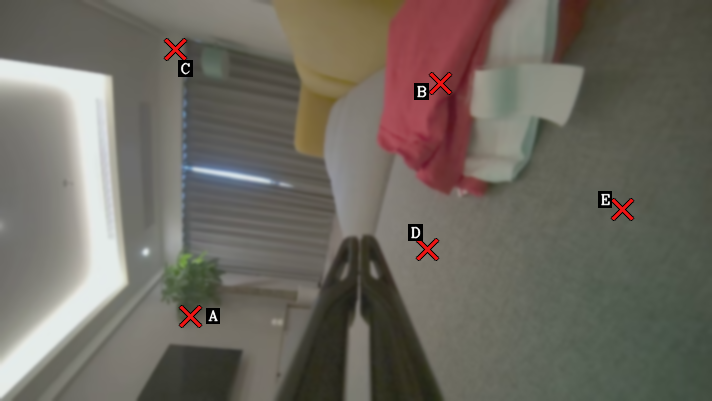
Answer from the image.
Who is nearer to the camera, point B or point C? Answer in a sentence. Point B is closest.
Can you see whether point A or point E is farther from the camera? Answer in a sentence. My answer is point A.
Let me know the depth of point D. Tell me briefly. Approximately 0.24 m.
